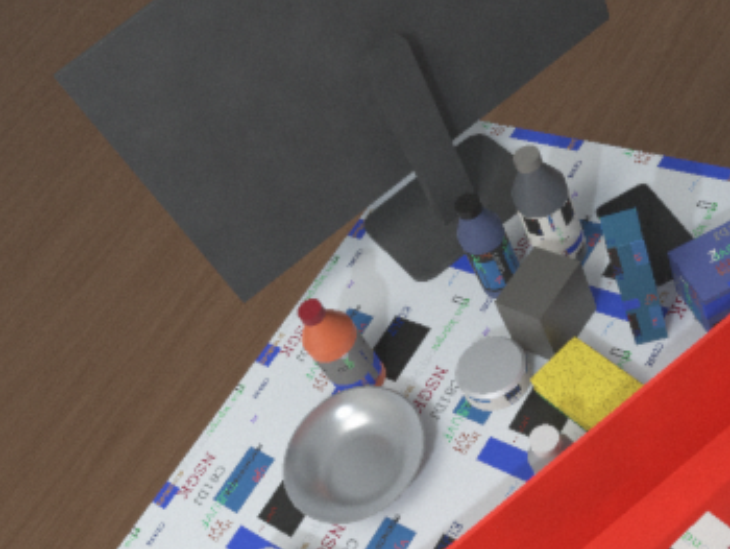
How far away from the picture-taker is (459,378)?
1072 millimetres

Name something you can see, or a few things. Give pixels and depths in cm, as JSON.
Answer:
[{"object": "bowl", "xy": [353, 454], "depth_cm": 110.4}, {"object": "box", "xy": [635, 276], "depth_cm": 95.6}]

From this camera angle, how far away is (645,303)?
3.248 feet

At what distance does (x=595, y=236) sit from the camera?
116.7 cm

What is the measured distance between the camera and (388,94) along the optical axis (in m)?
1.109
